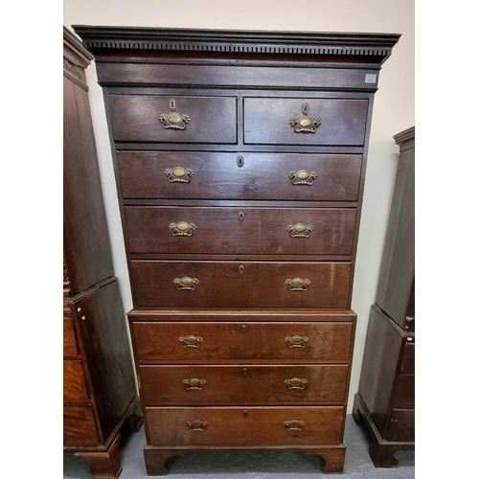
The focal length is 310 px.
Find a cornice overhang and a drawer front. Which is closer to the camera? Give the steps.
Cornice overhang: at (239, 42), depth ≈ 112.6 cm
Drawer front: at (238, 178), depth ≈ 124.6 cm
Comparison: 112.6 < 124.6
Closer to the camera: cornice overhang
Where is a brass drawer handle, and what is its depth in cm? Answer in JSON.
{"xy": [173, 118], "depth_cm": 118.8}
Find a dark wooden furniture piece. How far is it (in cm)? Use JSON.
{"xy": [239, 229], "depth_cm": 129.0}
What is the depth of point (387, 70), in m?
1.619
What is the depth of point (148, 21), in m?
1.545
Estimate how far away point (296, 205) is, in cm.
126.9
